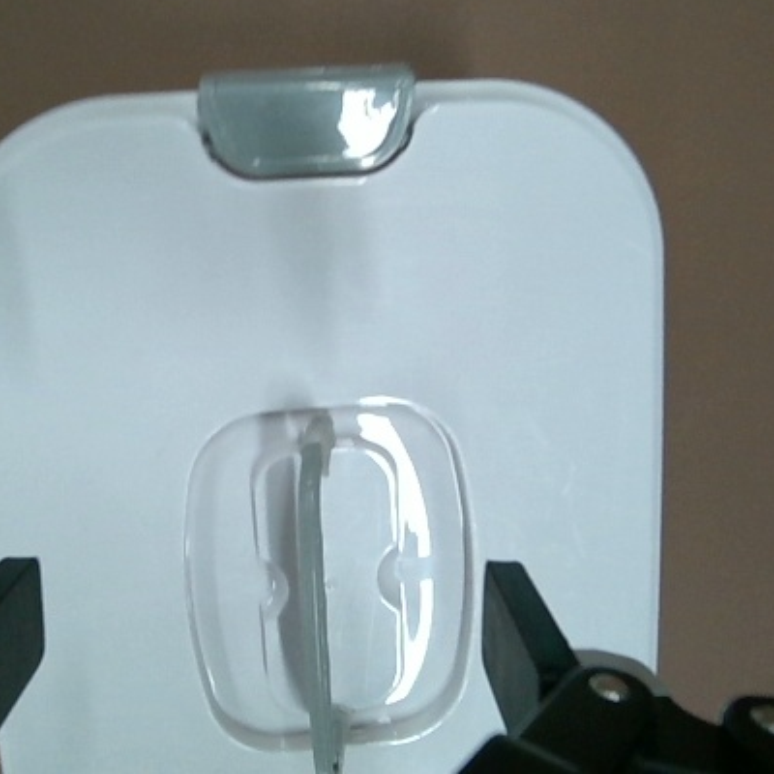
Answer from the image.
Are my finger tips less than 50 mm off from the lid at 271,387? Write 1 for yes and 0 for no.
0
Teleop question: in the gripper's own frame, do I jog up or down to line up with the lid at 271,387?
up
